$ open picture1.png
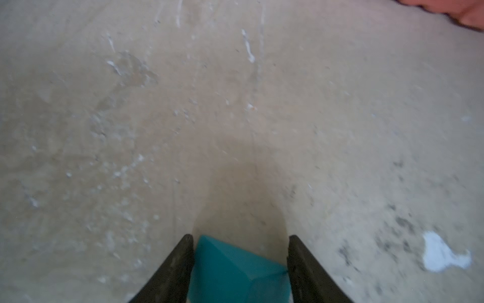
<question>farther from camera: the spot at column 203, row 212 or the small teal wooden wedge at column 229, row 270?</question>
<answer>the spot at column 203, row 212</answer>
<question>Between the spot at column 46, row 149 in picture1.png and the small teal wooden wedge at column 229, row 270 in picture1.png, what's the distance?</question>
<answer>approximately 12.9cm</answer>
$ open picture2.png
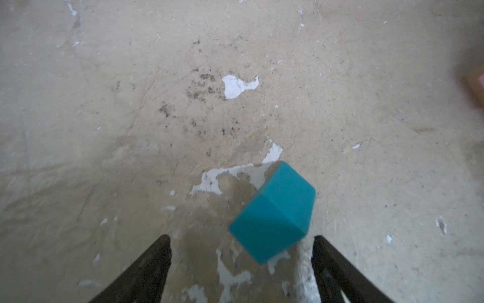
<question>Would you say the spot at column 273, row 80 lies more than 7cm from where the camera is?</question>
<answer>yep</answer>
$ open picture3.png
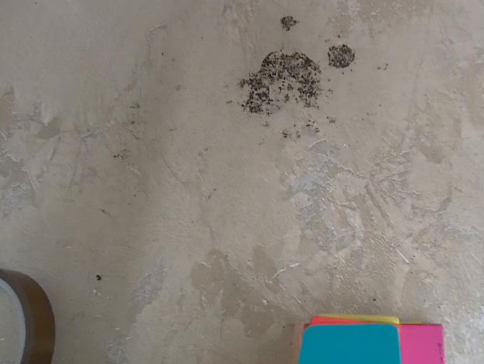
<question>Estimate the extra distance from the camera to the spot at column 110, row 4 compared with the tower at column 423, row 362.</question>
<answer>approximately 21.1cm</answer>
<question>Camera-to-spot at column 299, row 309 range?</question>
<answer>approximately 20.3cm</answer>
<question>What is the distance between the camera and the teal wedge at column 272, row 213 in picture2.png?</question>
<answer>approximately 9.0cm</answer>
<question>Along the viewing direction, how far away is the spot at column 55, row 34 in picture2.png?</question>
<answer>approximately 14.9cm</answer>
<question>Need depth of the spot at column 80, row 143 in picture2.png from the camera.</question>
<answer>approximately 12.4cm</answer>
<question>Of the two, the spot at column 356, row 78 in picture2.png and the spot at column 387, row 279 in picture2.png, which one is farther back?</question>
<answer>the spot at column 356, row 78 in picture2.png</answer>
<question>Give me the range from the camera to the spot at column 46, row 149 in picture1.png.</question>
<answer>approximately 10.4cm</answer>
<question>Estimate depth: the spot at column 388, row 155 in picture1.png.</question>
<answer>approximately 11.3cm</answer>
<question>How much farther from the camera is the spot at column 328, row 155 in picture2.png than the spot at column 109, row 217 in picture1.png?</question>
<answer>2.5cm</answer>
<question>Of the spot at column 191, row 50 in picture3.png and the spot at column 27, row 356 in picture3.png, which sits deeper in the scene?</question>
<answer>the spot at column 191, row 50 in picture3.png</answer>
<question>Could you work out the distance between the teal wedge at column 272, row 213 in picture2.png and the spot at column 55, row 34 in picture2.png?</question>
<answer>approximately 22.7cm</answer>
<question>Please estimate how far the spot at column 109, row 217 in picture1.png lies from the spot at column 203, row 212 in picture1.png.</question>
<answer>approximately 5.4cm</answer>
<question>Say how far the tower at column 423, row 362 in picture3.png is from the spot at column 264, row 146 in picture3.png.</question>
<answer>approximately 15.7cm</answer>
